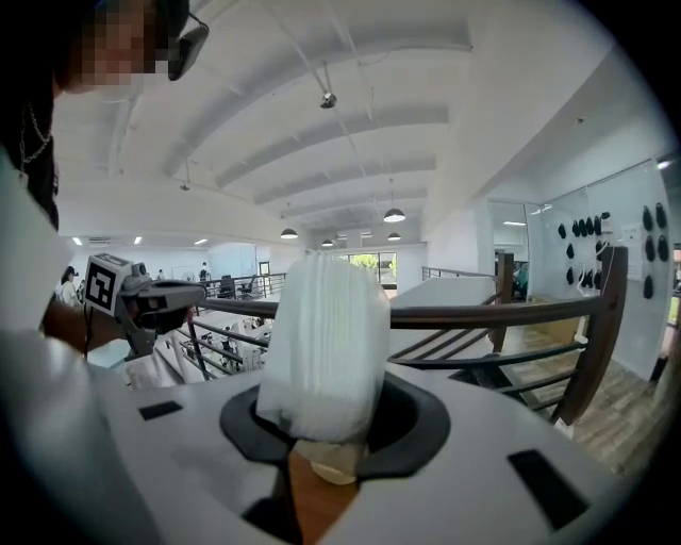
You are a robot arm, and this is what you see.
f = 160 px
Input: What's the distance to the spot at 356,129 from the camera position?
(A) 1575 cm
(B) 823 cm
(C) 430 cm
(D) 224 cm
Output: D
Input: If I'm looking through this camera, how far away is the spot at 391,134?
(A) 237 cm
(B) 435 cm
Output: A
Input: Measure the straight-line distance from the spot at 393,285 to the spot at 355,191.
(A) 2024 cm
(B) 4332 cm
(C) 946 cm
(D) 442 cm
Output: D
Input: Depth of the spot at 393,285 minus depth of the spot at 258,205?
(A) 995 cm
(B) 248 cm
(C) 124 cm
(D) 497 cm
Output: B
